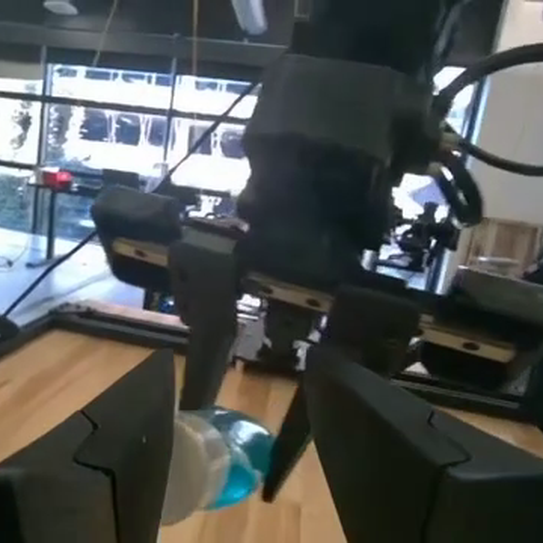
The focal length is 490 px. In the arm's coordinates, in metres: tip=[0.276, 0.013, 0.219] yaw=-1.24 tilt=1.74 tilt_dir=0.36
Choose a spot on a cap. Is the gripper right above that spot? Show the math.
Cap: pixel (186, 462)
Going straight down, the gripper lands at: (226, 471)
Offset right in the picture ≈ -0.010 m
Offset up in the picture ≈ -0.010 m
Picture right, in the arm's axes = (cos(yaw), sin(yaw)) = (cos(-1.24), sin(-1.24)) = (0.325, -0.946)
Picture up, in the arm's axes = (-sin(yaw), cos(yaw)) = (0.946, 0.325)
Move = offset right × picture right + offset up × picture up = -0.010 × (0.325, -0.946) + (-0.010) × (0.946, 0.325) = (-0.013, 0.006) m
Goal = tip + move = (0.276, 0.013) + (-0.013, 0.006) = (0.263, 0.019) m
Distance to move = √((-0.013)² + 0.006²) = 0.014 m
Lined up (within 0.02 m)? 0.014 < 0.02, so yes
